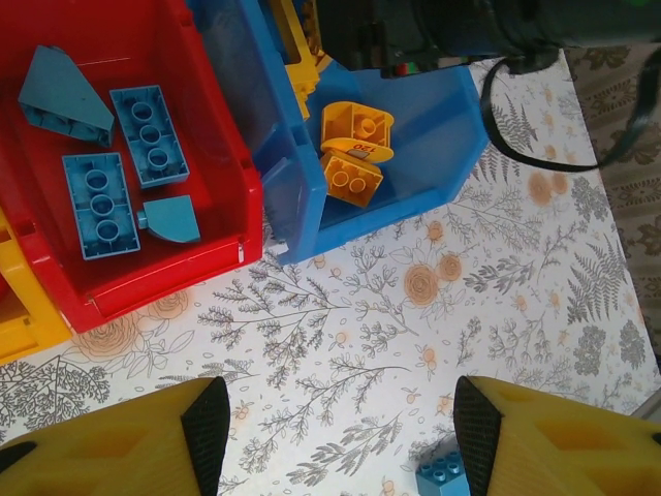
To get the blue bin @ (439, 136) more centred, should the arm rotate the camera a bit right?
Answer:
yes
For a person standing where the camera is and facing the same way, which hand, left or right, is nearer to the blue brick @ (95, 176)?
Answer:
left
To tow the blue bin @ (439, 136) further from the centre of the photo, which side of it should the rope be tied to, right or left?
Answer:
right
